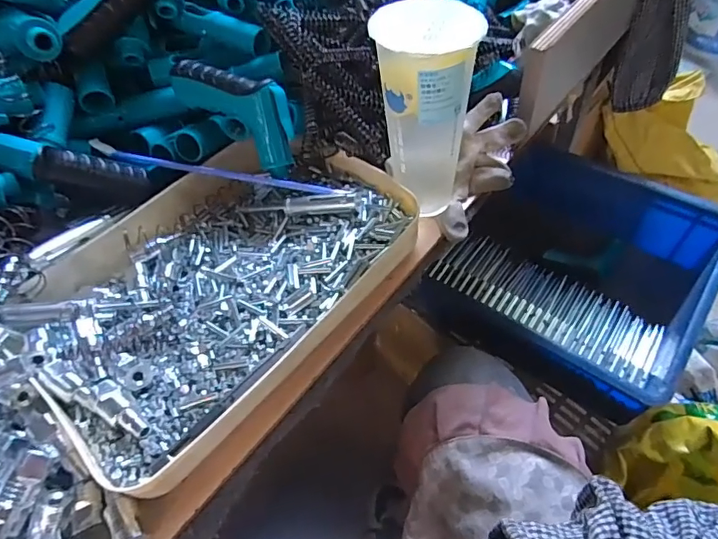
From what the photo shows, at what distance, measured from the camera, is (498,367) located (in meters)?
0.56

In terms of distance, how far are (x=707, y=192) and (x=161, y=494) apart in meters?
1.36

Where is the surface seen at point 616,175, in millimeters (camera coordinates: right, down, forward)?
(384, -140, 710)

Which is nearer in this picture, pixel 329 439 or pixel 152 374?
pixel 152 374

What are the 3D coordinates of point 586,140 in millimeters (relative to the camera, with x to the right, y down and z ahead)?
(504, -285, 1059)

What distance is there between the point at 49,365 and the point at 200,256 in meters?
0.15

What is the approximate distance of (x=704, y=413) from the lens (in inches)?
26.38

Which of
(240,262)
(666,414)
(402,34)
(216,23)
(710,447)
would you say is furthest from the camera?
(666,414)

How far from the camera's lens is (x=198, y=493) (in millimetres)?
372

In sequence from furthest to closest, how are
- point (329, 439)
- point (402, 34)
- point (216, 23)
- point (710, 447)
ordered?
1. point (329, 439)
2. point (710, 447)
3. point (216, 23)
4. point (402, 34)

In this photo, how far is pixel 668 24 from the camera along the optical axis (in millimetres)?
660

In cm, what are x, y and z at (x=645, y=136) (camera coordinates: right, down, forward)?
(67.4, -31.4, 111.5)

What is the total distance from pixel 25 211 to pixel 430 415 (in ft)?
1.38

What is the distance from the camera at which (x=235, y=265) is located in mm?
463

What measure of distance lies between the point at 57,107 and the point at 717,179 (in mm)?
1344

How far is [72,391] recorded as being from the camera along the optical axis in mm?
386

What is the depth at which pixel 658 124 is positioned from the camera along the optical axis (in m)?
1.11

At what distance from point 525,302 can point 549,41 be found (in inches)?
13.80

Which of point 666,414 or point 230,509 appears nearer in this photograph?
point 230,509

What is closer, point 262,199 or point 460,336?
point 262,199

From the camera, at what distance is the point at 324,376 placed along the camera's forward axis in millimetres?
420

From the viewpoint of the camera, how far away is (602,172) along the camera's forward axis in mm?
724

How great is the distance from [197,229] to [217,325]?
0.13 metres
